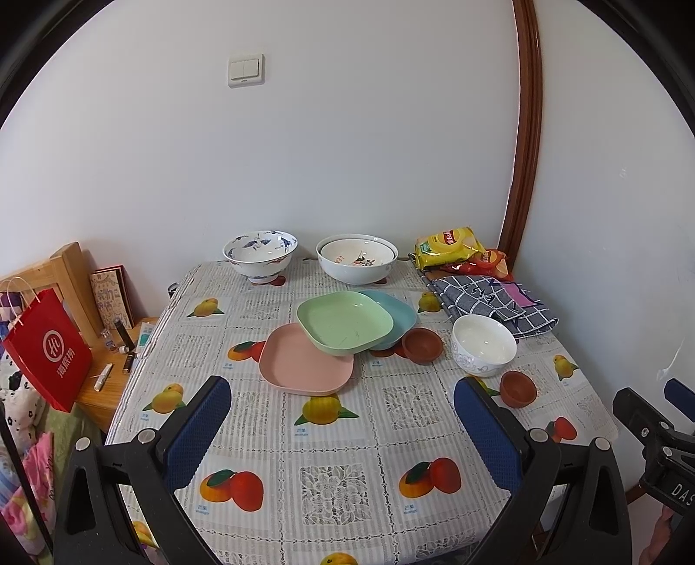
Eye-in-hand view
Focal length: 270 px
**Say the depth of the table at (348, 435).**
32.3 cm.

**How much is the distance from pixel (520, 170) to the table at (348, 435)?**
85.2 cm.

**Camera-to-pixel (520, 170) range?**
62.1 cm.

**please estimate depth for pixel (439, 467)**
28.0 cm.

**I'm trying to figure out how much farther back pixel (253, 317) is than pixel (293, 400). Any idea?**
14.3 cm.

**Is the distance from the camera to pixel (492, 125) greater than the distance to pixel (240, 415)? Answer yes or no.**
Yes.

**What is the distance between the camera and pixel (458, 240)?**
63.4 cm.

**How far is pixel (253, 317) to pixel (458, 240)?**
52.8 cm.

